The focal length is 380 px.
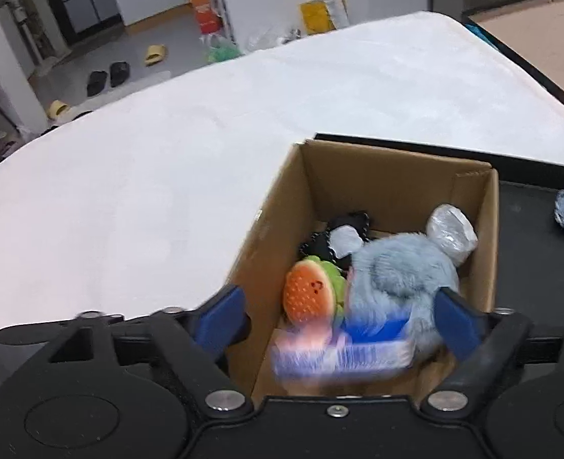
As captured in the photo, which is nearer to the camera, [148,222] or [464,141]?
[464,141]

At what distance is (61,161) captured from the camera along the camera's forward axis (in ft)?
1.922

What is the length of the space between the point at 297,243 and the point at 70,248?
31.7cm

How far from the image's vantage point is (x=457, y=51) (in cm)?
50.1

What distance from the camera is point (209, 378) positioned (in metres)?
0.067

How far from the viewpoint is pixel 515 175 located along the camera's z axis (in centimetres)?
32.0

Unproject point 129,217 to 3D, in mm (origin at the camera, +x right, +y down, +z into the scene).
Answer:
(-191, -12, 448)

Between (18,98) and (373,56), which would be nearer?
(373,56)

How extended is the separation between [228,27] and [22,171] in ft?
3.999

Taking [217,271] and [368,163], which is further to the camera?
[217,271]

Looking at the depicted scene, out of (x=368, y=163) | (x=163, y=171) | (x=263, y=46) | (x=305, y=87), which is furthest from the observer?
(x=263, y=46)

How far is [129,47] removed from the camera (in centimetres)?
218.2

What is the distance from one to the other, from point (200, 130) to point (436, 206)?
0.369 metres

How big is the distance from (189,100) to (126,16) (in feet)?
7.719

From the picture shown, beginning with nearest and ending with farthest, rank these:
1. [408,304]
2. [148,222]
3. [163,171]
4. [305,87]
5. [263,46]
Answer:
[408,304] < [148,222] < [163,171] < [305,87] < [263,46]

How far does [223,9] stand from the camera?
1.528 metres

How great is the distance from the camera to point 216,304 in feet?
0.388

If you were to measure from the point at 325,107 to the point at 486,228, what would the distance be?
0.323 metres

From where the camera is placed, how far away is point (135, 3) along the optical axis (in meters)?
2.216

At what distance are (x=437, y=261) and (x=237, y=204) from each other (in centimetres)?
24.6

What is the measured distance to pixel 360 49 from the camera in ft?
1.879

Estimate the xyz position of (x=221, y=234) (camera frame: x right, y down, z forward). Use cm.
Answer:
(-6.3, 0.5, 39.5)

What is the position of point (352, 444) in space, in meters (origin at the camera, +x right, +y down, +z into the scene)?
(0.009, 0.032, 0.049)
